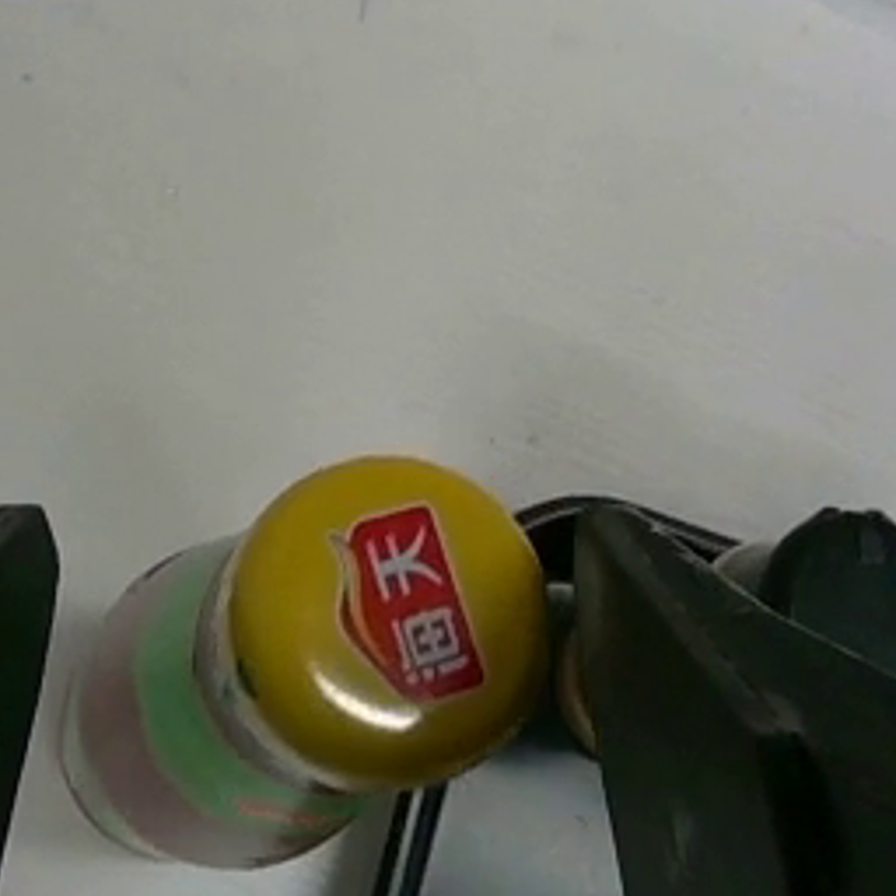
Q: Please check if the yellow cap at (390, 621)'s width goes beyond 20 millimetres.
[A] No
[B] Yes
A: [B]
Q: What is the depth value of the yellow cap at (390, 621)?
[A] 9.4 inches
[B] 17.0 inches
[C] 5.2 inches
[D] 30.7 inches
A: [C]
